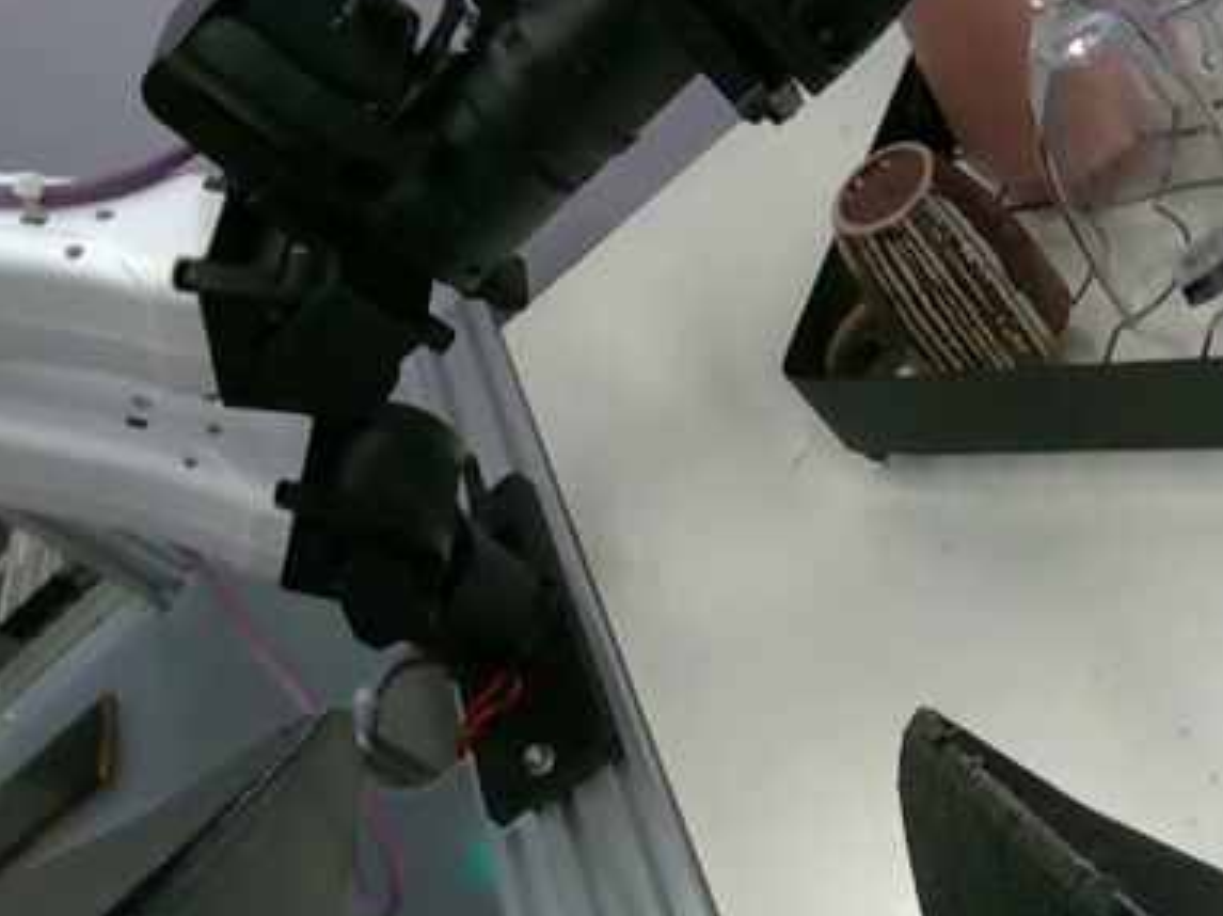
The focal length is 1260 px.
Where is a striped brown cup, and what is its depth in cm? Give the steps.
Pixel: (962, 293)
Edge pixels: (947, 161), (947, 373)
Apparent size = 373 − 161 = 212 px
Actual size ≈ 7.7 cm
Distance from the camera = focal length × actual size / apparent size = 1260 × 7.7 / 212 = 45.8 cm
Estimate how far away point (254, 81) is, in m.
0.34
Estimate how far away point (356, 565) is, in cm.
50.6
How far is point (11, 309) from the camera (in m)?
0.41
